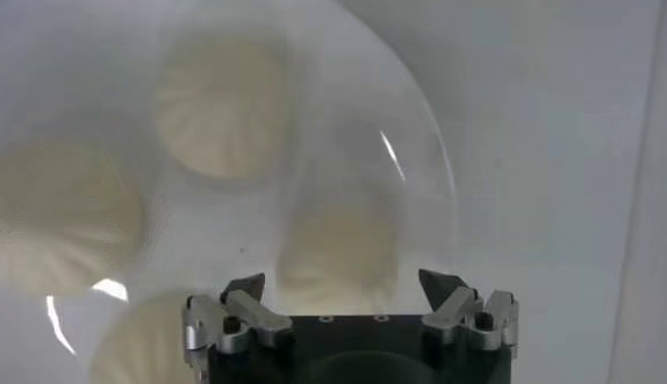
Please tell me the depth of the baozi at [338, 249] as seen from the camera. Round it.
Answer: 0.26 metres
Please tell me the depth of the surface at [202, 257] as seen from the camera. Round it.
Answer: 0.23 metres
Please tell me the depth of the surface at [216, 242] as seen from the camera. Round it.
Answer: 0.24 metres
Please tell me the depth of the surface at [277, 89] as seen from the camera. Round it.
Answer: 0.24 metres
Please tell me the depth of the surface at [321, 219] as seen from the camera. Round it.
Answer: 0.25 metres
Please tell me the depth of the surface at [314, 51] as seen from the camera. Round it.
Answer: 0.24 metres
